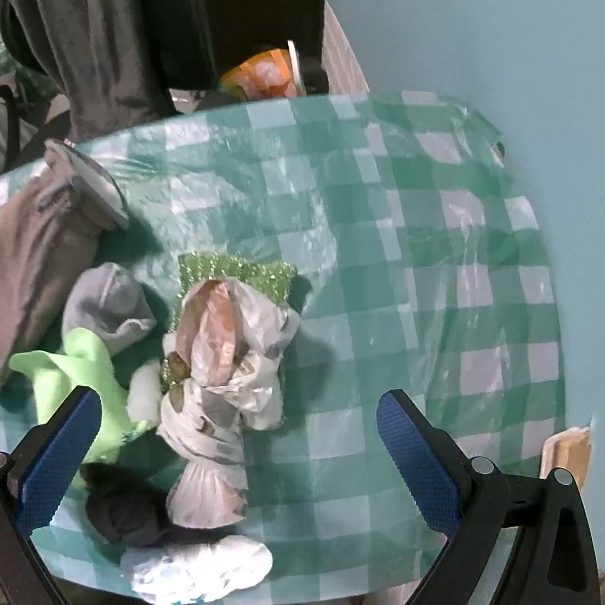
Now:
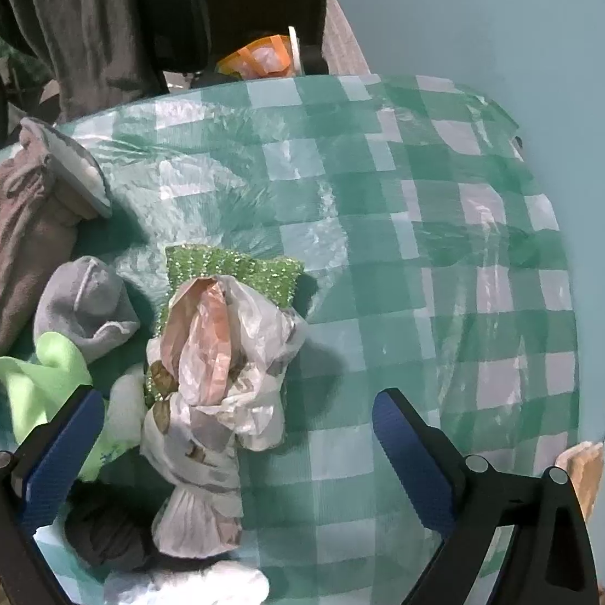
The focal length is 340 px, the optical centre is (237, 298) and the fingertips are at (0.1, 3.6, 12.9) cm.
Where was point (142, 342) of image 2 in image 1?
[159, 337]
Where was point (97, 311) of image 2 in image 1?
[119, 310]
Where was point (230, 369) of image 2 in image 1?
[235, 355]
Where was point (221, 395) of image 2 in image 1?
[227, 377]
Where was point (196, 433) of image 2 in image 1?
[206, 410]
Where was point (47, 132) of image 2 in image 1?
[70, 153]
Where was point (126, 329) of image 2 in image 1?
[145, 326]
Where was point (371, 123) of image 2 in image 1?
[358, 139]
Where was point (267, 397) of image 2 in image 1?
[266, 377]
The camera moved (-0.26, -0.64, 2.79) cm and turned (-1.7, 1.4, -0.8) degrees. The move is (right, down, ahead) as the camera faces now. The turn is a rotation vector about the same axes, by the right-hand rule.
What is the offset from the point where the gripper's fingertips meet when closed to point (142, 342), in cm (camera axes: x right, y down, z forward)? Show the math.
Same point in image 1: (159, 337)
Lens distortion: small
Without the rotation = (159, 337) rotated by (1.7, -1.4, 0.8) degrees = (150, 326)
Disparity in y = 326 − 342 = -16 px
Pixels from centre = 326 − 298 = 28 px
Depth = (focal length × move down − pixels from centre × move ahead) / disparity = (340 × (-0.64) − 28 × 2.79) / (-16) = (-217.6 − 78.12) / (-16) = -295.72 / (-16) = 18.5 cm
Right of the camera ≈ -5.3 cm
Down from the camera ≈ 2.5 cm
Offset = (right, down, depth) − fingertips = (-5.3, 2.5, 18.5) − (0.1, 3.6, 12.9) = (-5.4, -1.1, 5.6) cm
Is that point where the fingertips would close? no
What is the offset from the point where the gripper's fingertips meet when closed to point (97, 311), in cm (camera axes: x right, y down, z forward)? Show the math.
Same point in image 1: (119, 310)
Lens distortion: too large to triangulate
Depth ≈ 16.4 cm
Right of the camera ≈ -7.2 cm
Down from the camera ≈ 0.7 cm
Offset = (right, down, depth) − fingertips = (-7.2, 0.7, 16.4) − (0.1, 3.6, 12.9) = (-7.3, -2.9, 3.5) cm
Is that point where the fingertips would close? no
